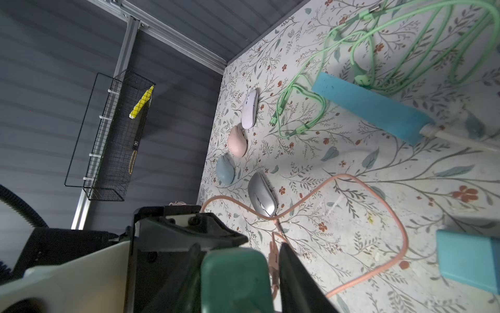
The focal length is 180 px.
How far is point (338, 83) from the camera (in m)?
0.265
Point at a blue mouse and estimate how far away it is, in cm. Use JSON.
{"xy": [225, 169], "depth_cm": 54.5}
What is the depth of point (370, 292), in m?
0.221
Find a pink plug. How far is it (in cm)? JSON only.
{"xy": [273, 257], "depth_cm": 35.6}
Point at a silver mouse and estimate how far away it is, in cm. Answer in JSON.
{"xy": [262, 196], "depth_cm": 39.6}
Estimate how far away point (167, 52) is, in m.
0.717
